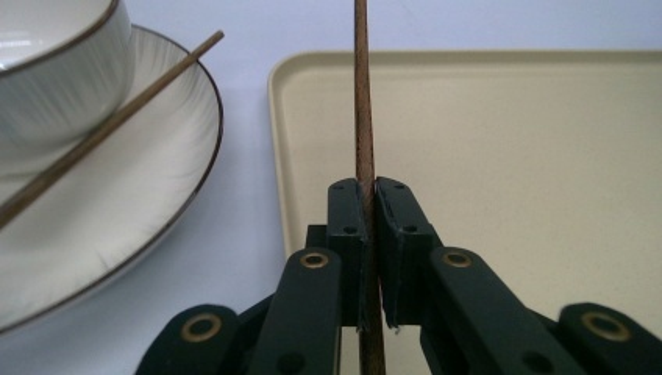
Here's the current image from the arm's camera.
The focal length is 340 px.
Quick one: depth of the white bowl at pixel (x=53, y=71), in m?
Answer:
0.110 m.
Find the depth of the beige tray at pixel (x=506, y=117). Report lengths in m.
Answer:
0.225 m.
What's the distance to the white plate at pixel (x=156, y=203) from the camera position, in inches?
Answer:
6.0 in.
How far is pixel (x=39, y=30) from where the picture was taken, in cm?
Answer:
16.4 cm.
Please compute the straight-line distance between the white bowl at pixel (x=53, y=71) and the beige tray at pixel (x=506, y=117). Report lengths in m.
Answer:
0.237 m.
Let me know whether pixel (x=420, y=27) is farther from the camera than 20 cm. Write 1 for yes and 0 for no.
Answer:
1
